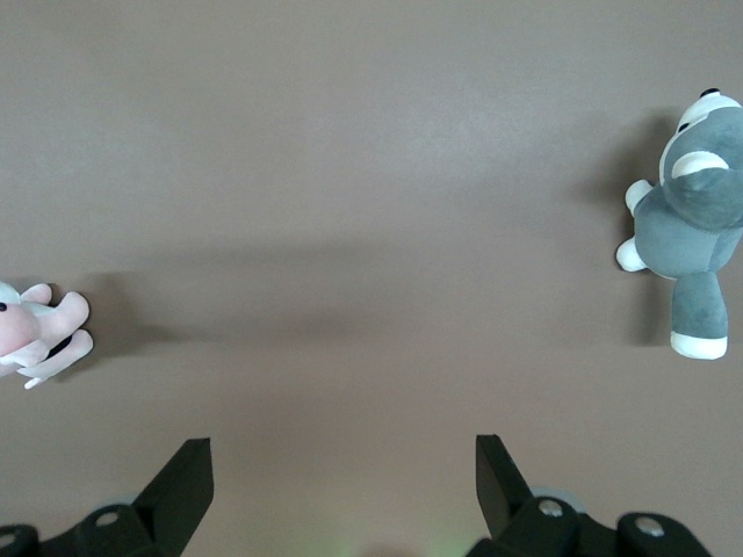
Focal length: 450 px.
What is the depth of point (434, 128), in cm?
54.7
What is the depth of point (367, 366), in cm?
61.9
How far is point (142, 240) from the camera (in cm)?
59.8
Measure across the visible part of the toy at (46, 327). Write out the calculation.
Real span ≈ 12.6 cm
Edges: (46, 284), (46, 378)
Span in the image = 378 − 284 = 94 px
